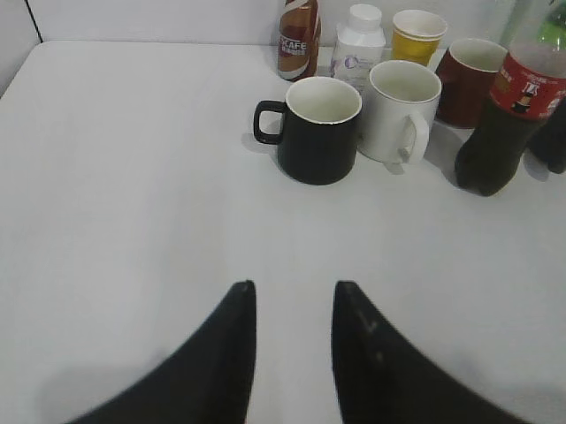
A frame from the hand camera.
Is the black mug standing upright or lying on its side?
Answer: Standing upright
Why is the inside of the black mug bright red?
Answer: The inside of the black mug is actually white, not red.
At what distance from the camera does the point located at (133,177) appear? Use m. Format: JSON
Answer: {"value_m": 0.474}
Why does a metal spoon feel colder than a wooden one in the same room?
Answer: Metal conducts heat away from your hand faster than wood does, even though both are at the same temperature.
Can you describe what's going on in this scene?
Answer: A group of cups, mugs and bottles stands towards the back of a plain white surface, mostly on the right. The rest of the surface is empty, and the two dark tips of a gripper reach in from the bottom edge.
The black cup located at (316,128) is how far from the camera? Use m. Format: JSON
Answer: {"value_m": 0.419}
